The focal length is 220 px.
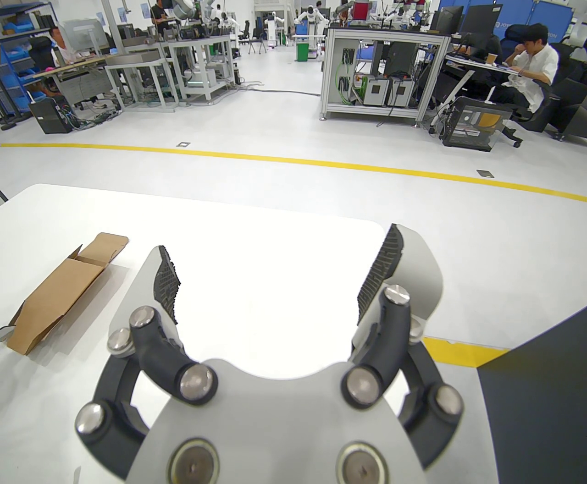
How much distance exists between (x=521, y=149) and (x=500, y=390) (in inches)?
112.49

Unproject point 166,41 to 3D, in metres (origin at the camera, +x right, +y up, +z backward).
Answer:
(-1.681, 2.691, -2.927)

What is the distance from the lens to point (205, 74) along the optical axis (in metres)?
3.048

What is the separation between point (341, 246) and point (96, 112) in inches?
178.55

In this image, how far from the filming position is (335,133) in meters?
2.447

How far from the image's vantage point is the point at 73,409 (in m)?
0.245

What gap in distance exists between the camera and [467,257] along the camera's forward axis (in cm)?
122.9

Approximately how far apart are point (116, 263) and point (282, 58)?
25.358ft

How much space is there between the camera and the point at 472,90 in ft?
7.146

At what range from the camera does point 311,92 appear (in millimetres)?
3617

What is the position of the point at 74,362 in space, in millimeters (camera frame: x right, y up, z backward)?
(-296, -182, -286)

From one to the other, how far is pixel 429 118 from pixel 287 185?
2.336 m

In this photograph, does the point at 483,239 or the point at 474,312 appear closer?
the point at 474,312

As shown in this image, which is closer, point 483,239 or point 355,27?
point 483,239

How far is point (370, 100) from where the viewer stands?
250.5cm

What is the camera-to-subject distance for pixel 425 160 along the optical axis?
79.09 inches

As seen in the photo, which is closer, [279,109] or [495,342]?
[495,342]

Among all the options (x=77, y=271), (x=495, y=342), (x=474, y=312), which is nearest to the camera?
(x=77, y=271)

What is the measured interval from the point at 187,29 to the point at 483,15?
11.283ft

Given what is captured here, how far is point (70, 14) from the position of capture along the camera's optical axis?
348.9cm

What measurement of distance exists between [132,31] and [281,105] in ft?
9.229

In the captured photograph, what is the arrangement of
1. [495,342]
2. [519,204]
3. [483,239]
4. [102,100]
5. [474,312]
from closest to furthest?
[495,342]
[474,312]
[483,239]
[519,204]
[102,100]

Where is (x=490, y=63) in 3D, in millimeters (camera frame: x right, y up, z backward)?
(1933, 1597, -1853)
